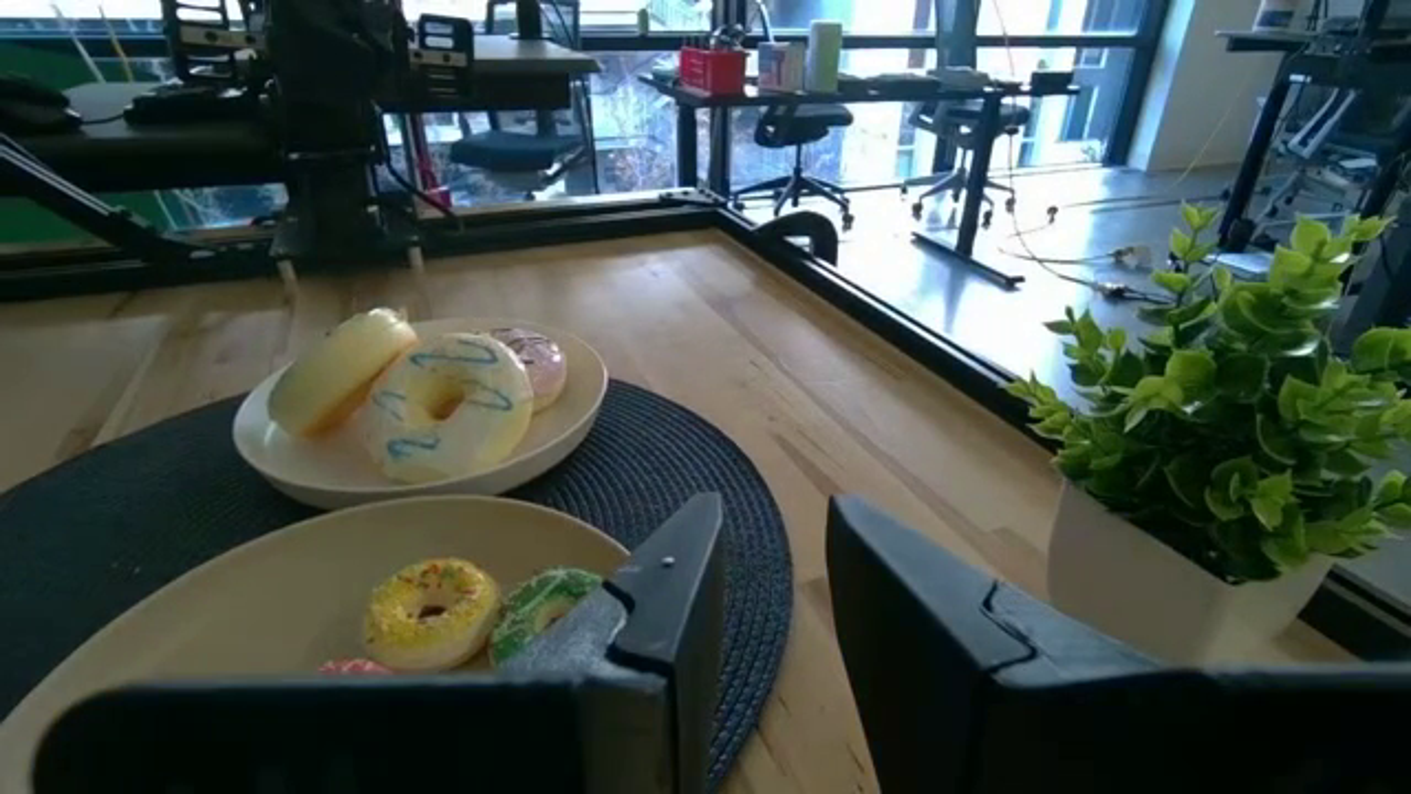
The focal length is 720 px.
Prompt: In the photo, does the white plate at (300, 475) lie right or left of the green sprinkled donut at (552, 594)?
Response: Left.

Prompt: With the gripper fingers opening to 50 mm, is the pale donut at (325, 382) narrow enough to fit between them?
Response: Yes.

Prompt: Getting the pale donut at (325, 382) to the green sprinkled donut at (552, 594) means moving it which way on screen, right or left?
Response: Right.

